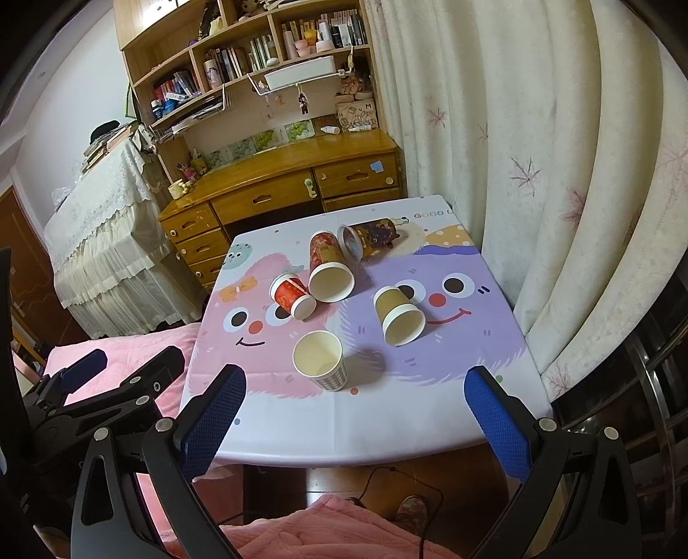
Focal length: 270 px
Could you tell me the width of the tan cup at (402, 321)? Round it. Answer: 0.08 meters
How long is the tan cup at (402, 321), measured along its longest visible side? Round it. Answer: 0.13 meters
How wide is the small red cup at (287, 290) where the fingers would close on it? Round it. Answer: 0.08 meters
What's the spatial distance between the tan cup at (402, 321) and the wooden dresser at (340, 171)? Round it. Answer: 1.11 meters
